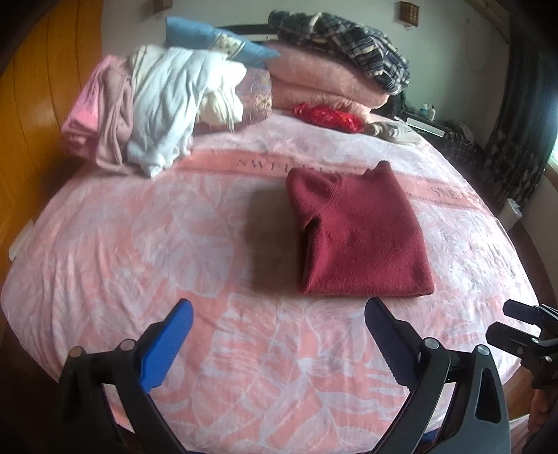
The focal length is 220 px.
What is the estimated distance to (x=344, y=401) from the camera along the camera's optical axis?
20.0 cm

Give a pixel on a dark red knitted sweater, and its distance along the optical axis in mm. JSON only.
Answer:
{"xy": [359, 234], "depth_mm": 323}

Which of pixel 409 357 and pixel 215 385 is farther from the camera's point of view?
pixel 215 385

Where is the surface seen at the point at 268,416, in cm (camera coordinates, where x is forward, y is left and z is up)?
(18.8, 1.2, -21.0)

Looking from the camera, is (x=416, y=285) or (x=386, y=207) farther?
(x=386, y=207)

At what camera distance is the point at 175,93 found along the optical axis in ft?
1.447

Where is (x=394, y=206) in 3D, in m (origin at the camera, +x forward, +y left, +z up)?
(0.348, -0.213, 0.057)

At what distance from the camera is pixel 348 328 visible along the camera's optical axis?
271mm

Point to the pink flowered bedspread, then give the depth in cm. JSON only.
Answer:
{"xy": [139, 244], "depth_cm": 34.1}

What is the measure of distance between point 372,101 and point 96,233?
3.618 ft

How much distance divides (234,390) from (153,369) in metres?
0.198

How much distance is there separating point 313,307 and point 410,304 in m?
0.166

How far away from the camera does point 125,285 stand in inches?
11.20

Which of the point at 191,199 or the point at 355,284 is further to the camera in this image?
the point at 191,199

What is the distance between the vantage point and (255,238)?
366 mm

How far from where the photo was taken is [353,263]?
29.4cm

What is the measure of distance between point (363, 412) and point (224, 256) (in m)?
0.310

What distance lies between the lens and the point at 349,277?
277 millimetres

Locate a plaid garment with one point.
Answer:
(348,38)

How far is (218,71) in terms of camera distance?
467mm
